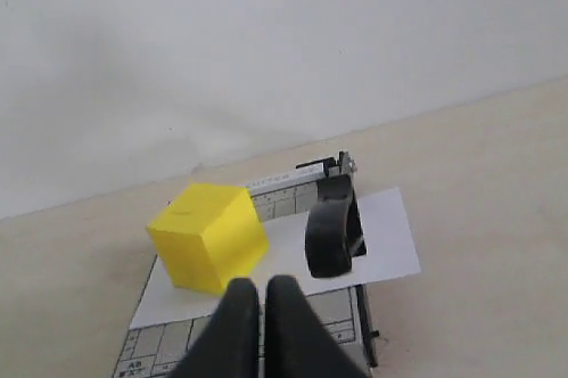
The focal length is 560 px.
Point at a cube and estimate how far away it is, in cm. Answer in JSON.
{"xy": [208, 236], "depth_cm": 40.0}
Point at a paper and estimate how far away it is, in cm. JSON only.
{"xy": [390, 259], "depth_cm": 39.5}
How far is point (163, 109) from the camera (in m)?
0.669
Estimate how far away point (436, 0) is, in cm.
58.8
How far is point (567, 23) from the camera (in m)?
0.594
